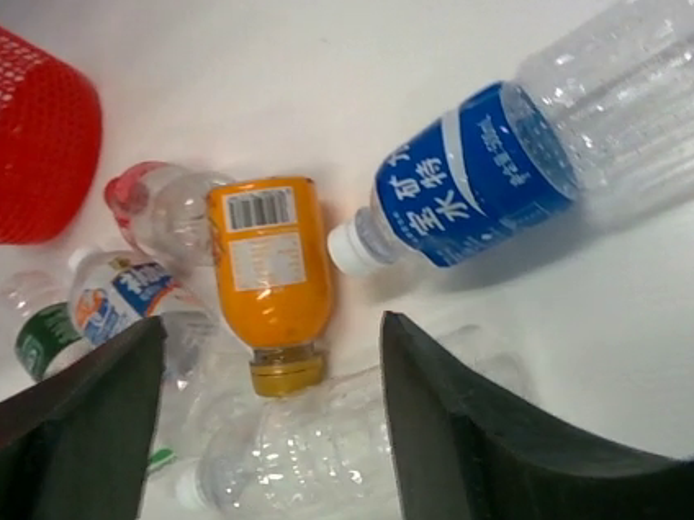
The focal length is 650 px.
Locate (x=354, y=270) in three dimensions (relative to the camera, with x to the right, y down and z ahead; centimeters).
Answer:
(0.3, 0.5, 32.7)

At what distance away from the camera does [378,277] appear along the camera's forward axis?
0.360 meters

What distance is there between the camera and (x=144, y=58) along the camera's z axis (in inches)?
20.87

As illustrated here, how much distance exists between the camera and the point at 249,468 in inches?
13.71

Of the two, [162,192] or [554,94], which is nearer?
[554,94]

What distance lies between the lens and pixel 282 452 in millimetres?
349

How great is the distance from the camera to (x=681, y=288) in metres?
0.274

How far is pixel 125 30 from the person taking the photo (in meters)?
0.557

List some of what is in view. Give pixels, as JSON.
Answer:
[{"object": "large clear bottle", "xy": [323, 452]}]

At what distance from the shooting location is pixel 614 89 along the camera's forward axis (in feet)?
0.986

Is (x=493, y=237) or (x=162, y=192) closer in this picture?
(x=493, y=237)

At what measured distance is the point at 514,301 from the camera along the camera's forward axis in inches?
12.34

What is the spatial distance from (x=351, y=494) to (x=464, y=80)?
0.228m

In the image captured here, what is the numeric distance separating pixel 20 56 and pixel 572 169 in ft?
1.411

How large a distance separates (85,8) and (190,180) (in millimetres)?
333

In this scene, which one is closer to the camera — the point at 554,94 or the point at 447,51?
the point at 554,94

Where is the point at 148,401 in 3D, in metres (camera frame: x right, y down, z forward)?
(-0.042, 0.030, 0.135)

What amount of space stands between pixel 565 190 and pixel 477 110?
48 millimetres
